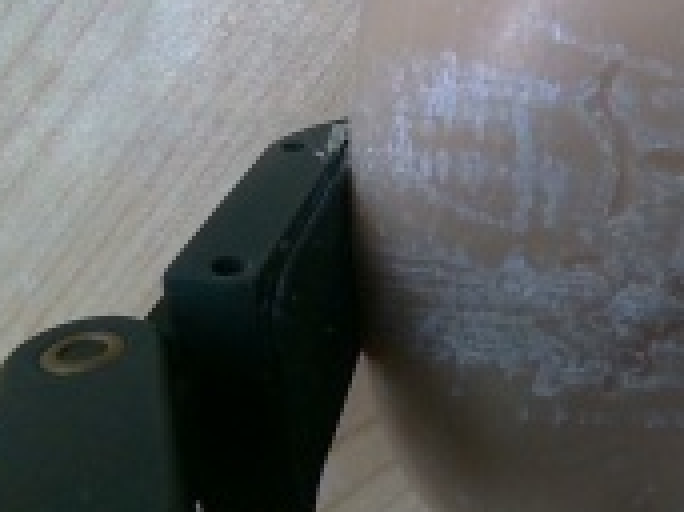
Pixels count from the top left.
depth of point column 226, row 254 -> 7.1 cm
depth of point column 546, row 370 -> 6.9 cm
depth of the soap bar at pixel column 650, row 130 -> 5.9 cm
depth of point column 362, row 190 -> 7.7 cm
